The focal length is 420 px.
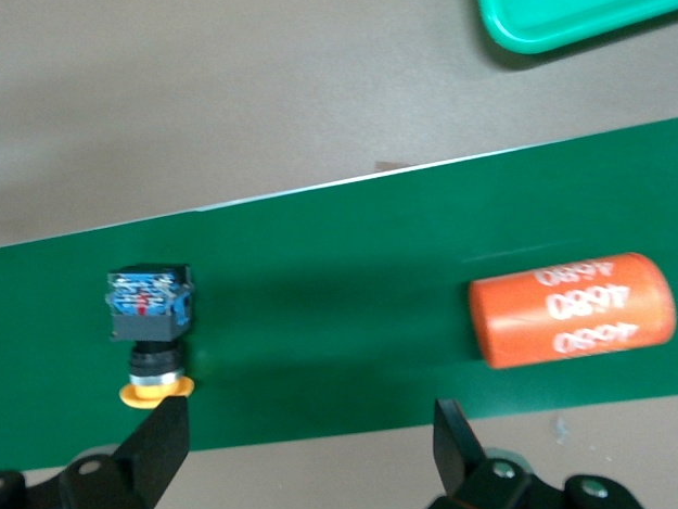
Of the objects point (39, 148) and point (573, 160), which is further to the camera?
point (39, 148)

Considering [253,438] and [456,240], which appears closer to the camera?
[456,240]

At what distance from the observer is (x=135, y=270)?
229 mm

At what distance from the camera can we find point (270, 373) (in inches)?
9.75

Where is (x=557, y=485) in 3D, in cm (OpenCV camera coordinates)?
(16.7, 17.7, 31.6)

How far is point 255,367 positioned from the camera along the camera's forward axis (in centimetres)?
24.8

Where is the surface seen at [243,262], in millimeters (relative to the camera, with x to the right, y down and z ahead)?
(-54, 4, 240)

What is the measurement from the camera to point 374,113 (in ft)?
0.959

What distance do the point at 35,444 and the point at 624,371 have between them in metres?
0.362

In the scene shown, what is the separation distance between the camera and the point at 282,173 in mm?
305

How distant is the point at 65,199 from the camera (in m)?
0.326

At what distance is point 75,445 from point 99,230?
5.60 inches

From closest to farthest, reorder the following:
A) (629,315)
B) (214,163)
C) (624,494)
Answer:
(624,494), (629,315), (214,163)

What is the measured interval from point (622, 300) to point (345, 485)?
0.253 metres

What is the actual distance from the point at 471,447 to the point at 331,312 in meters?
0.132

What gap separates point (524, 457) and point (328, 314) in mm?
206

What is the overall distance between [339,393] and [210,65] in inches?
9.50

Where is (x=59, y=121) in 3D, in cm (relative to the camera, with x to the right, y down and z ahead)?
(-21.3, -10.1, 31.8)

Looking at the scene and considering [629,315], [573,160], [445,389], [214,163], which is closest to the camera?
[629,315]

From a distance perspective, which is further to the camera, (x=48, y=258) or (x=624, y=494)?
(x=48, y=258)

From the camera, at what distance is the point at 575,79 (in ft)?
0.901

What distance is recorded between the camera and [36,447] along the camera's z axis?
0.272 metres

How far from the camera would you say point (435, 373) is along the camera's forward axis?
0.779 ft
